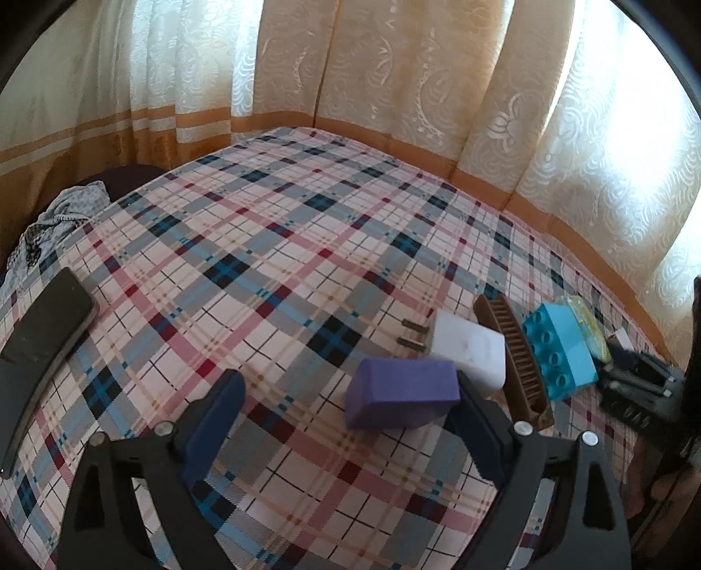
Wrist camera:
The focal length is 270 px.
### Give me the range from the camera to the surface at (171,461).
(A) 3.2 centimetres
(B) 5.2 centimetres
B

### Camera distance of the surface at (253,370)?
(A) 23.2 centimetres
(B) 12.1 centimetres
B

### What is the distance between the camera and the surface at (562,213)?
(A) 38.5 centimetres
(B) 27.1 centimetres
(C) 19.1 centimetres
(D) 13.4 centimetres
B

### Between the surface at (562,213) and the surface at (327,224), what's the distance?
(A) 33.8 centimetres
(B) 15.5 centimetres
A

